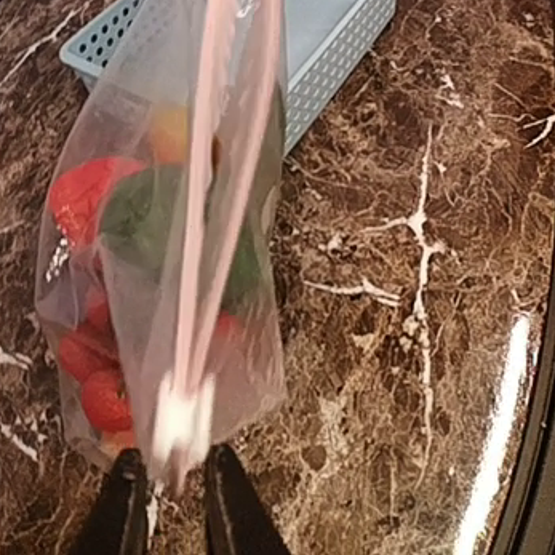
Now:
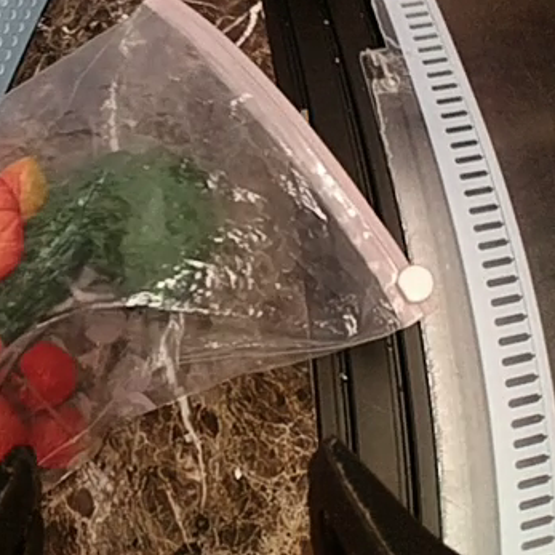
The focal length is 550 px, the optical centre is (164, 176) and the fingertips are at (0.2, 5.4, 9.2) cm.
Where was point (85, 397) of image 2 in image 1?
[349, 370]
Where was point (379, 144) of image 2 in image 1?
out of view
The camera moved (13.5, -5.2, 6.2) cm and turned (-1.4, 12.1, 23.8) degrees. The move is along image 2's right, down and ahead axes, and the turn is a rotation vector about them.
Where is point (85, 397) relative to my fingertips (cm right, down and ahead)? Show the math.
Same point in image 1: (349, 370)
Lens distortion: too large to triangulate
Depth by eye ~ 28.2 cm
Right of the camera ~ -4.3 cm
Down from the camera ~ 12.0 cm
Offset = (right, down, depth) - fingertips = (-4.3, 12.0, 28.2) - (0.2, 5.4, 9.2) = (-4.5, 6.6, 19.0) cm
If I closed now, would that point be between the fingertips? no
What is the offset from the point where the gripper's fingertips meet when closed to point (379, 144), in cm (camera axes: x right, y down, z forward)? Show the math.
Same point in image 1: out of view, so can't triangulate
Depth by eye ~ 31.6 cm
Right of the camera ~ 13.1 cm
Down from the camera ~ -2.0 cm
Offset = (right, down, depth) - fingertips = (13.1, -2.0, 31.6) - (0.2, 5.4, 9.2) = (12.9, -7.4, 22.4) cm
If I closed now, would that point be between the fingertips? no
